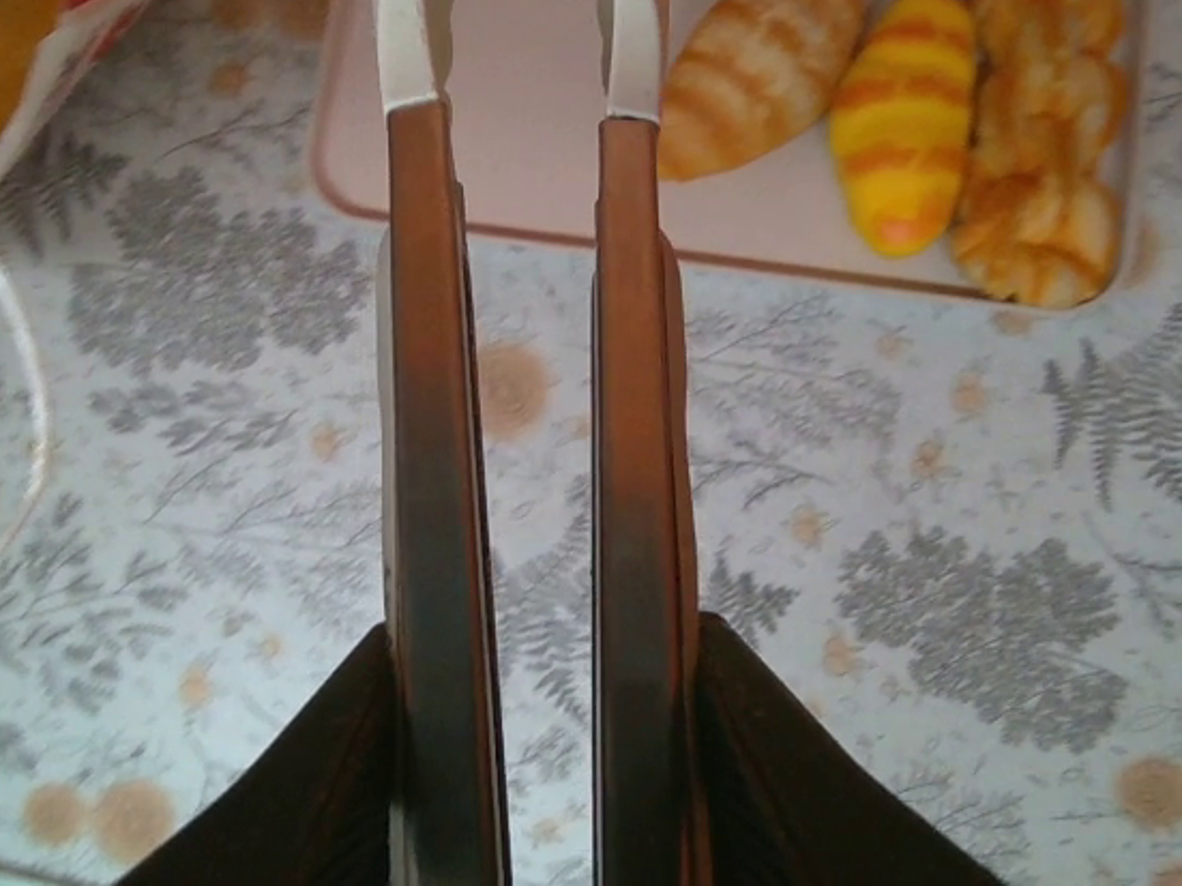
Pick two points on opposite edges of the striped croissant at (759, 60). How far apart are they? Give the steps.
Real span ≈ 6.7 cm
Endpoints: (723, 0), (801, 130)
Span in the image = √((801 - 723)² + (130 - 0)²) = 152 px
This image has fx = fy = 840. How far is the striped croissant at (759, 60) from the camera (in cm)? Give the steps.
Depth = focal length × real span / span in the image = 840 × 6.7 / 152 = 37.0 cm
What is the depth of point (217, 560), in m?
0.398
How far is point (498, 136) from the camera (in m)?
0.406
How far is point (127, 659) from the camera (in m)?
0.397
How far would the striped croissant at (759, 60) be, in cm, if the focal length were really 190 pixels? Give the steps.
Depth = focal length × real span / span in the image = 190 × 6.7 / 152 = 8.4 cm
